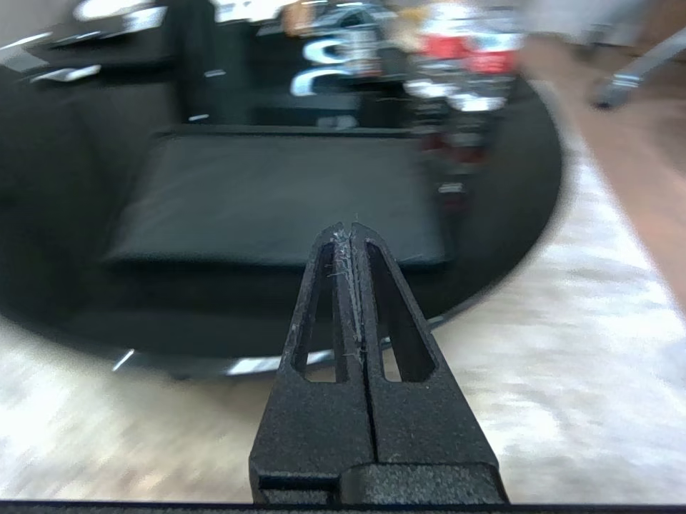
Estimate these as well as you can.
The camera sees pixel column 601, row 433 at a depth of 73 cm.
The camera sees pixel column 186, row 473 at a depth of 65 cm.
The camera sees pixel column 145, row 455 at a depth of 66 cm.
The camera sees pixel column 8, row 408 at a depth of 69 cm.
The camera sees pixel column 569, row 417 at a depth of 74 cm.
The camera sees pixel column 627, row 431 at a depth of 73 cm.
